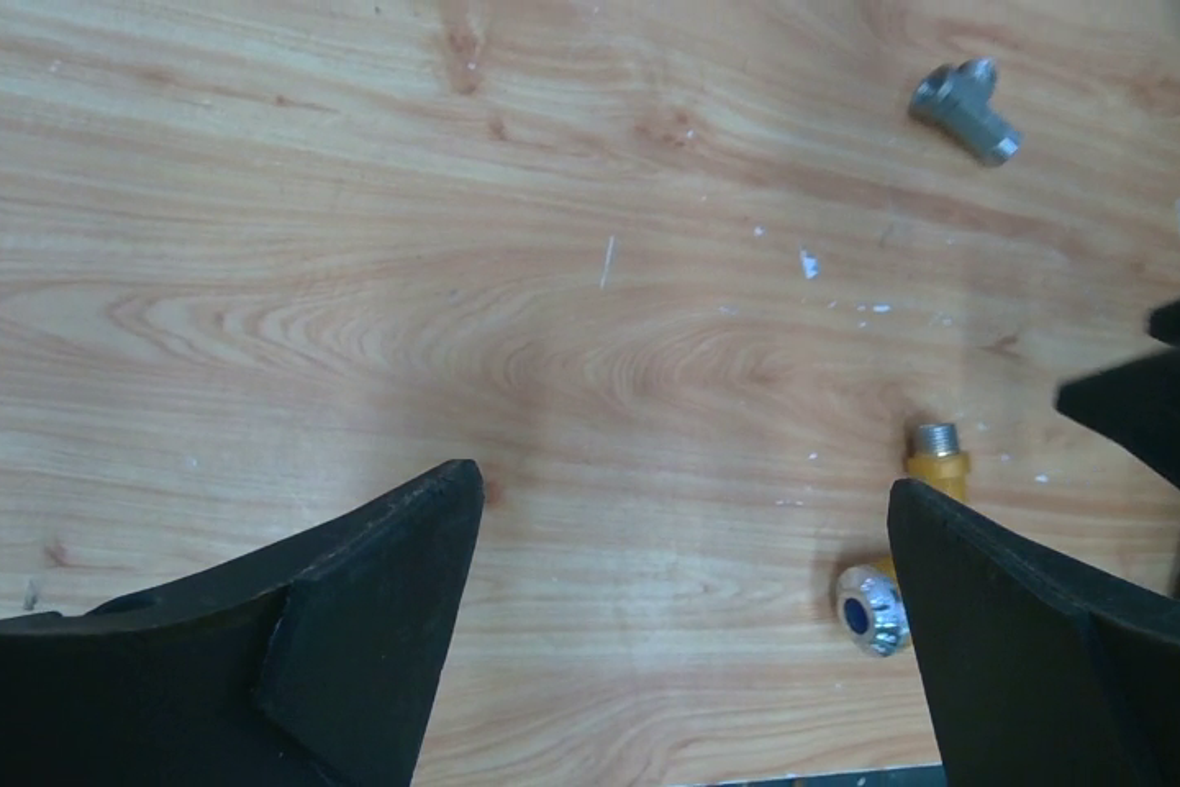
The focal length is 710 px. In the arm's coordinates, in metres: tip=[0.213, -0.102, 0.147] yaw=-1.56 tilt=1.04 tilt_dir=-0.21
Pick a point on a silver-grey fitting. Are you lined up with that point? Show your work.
Silver-grey fitting: at (951, 94)
Spot straight below the gripper: (565, 487)
Error right in the picture: about 0.170 m
Error up in the picture: about 0.185 m
Picture right, in the arm's axes = (cos(yaw), sin(yaw)) = (cos(-1.56), sin(-1.56)) = (0.011, -1.000)
Picture up, in the arm's axes = (-sin(yaw), cos(yaw)) = (1.000, 0.011)
Move = error right * picture right + error up * picture up = 0.170 * (0.011, -1.000) + 0.185 * (1.000, 0.011) = (0.187, -0.168) m
Target = tip + move = (0.213, -0.102) + (0.187, -0.168) = (0.400, -0.270) m
Distance to move = sqrt(0.187^2 + (-0.168)^2) = 0.251 m
Lined up (within 0.02 m)? 0.251 >= 0.02, so no
